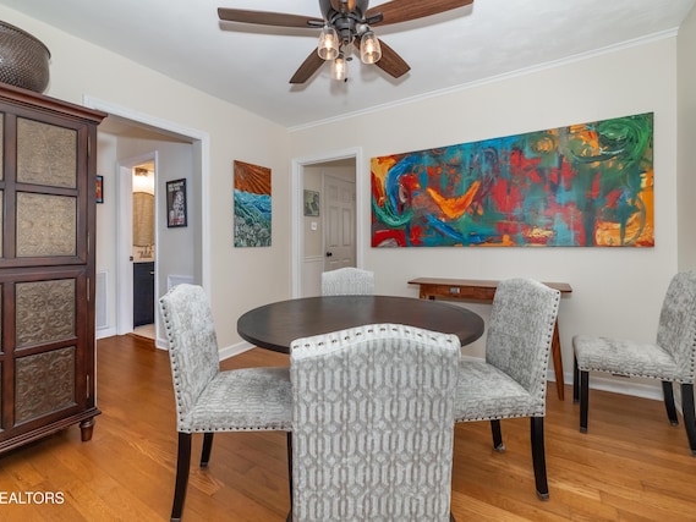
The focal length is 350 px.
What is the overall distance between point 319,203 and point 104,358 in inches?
114

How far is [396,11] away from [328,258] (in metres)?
3.35

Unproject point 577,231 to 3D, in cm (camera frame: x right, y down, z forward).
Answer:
(171, -22, 261)

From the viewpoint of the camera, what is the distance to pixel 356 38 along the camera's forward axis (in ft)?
5.81

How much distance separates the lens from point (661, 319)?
7.09 feet

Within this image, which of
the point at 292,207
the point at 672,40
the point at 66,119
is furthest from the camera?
the point at 292,207

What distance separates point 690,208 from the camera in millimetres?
2140

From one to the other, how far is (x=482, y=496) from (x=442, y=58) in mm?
2778

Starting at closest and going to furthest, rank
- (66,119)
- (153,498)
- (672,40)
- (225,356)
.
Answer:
(153,498) < (66,119) < (672,40) < (225,356)

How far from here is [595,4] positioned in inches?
80.8

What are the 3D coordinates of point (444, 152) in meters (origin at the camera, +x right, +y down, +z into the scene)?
(0.86, -0.97, 3.11)

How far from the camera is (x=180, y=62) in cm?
264

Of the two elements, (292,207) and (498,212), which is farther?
(292,207)

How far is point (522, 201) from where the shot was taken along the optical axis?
9.15 ft

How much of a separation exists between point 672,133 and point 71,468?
4.05 metres

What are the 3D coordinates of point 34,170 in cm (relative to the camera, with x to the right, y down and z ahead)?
(-154, -45, 170)

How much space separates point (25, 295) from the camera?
168 centimetres

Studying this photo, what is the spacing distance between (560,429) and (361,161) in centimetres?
275

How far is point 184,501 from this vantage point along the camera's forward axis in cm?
140

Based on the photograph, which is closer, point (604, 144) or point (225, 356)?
point (604, 144)

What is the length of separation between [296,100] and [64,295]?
248cm

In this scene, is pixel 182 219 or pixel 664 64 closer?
pixel 664 64

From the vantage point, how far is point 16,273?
5.40 feet
